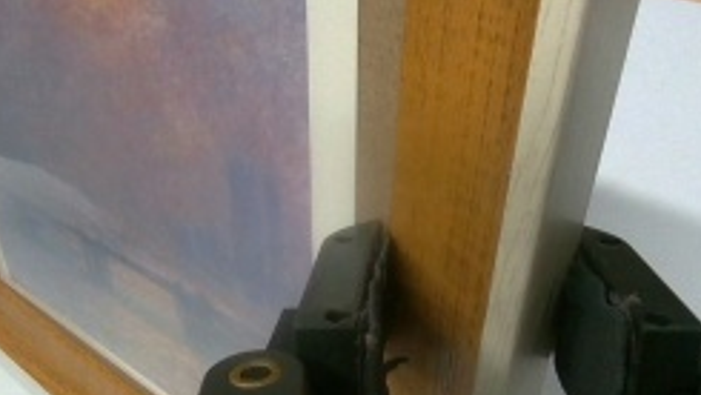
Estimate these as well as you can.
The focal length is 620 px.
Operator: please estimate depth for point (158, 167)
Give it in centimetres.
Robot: ~18 cm
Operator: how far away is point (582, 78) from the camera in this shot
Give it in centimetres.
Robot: ~7 cm
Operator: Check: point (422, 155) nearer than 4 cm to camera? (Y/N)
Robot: N
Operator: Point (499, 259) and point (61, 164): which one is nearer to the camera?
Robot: point (499, 259)
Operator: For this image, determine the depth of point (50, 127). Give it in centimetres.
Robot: ~21 cm
